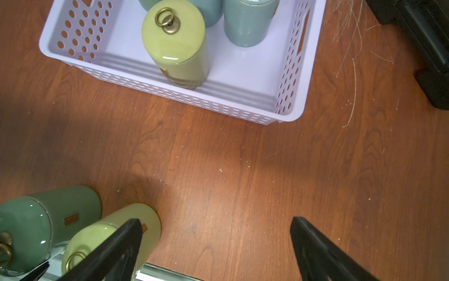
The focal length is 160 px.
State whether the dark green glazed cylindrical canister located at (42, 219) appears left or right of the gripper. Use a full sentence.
Relative to the gripper, the dark green glazed cylindrical canister located at (42, 219) is on the left.

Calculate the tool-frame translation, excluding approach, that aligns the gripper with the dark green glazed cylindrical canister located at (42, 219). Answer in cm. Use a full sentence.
It's 19.4 centimeters left and 6.5 centimeters down in the gripper's frame.

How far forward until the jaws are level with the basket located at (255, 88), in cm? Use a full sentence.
In the gripper's forward direction, the gap from the tips to the basket located at (255, 88) measures 21.3 centimeters.

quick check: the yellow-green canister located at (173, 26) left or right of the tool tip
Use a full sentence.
Compared with the jaws, the yellow-green canister located at (173, 26) is off to the left.

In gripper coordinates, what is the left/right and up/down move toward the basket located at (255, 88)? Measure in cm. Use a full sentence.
It's 6.2 centimeters right and 3.9 centimeters up in the gripper's frame.

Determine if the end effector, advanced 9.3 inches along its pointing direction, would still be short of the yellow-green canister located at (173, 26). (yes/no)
no

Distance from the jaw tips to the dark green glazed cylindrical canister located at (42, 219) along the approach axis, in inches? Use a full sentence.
Projected onto the approach axis, the distance from the fingertips to the dark green glazed cylindrical canister located at (42, 219) comes to 2.1 inches.

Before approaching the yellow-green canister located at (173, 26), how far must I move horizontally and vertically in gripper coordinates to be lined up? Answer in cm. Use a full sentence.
It's 5.1 centimeters left and 11.4 centimeters up in the gripper's frame.

